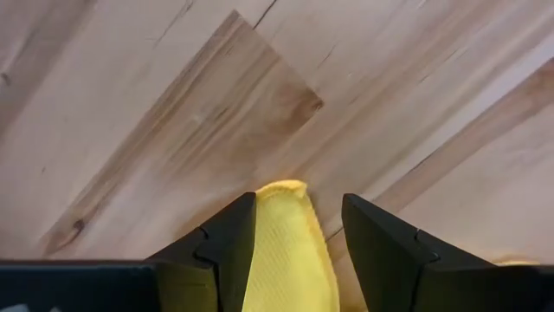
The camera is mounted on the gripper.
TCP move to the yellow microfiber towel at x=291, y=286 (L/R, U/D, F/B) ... left 0.004 m, down 0.047 m, forward 0.008 m
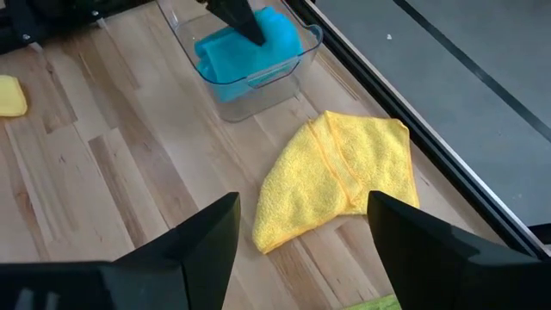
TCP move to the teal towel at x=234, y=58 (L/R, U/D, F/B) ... left 0.076 m, up 0.047 m, forward 0.306 m
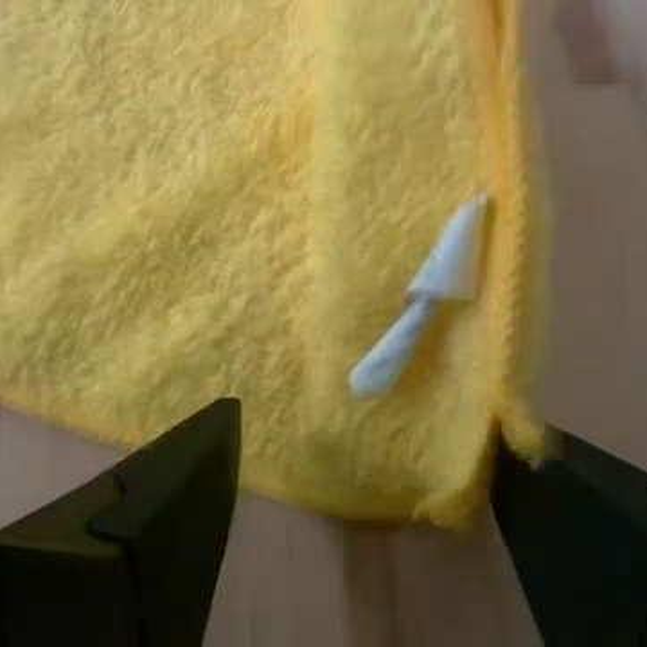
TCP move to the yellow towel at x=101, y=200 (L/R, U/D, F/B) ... left 0.064 m, up 0.036 m, forward 0.049 m
